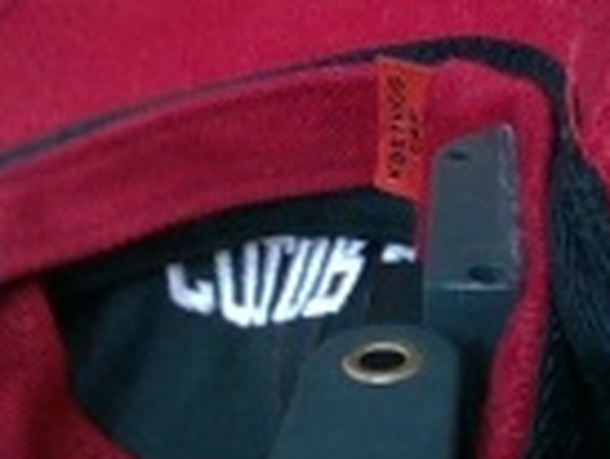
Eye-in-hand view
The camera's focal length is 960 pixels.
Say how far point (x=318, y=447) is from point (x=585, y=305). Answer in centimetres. 3cm.
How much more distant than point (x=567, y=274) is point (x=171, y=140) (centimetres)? 9cm.
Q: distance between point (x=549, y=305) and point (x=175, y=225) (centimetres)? 10cm.
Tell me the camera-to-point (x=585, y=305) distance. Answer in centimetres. 8cm.
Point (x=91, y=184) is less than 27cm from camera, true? Yes.
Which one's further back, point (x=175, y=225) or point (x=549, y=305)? Point (x=175, y=225).
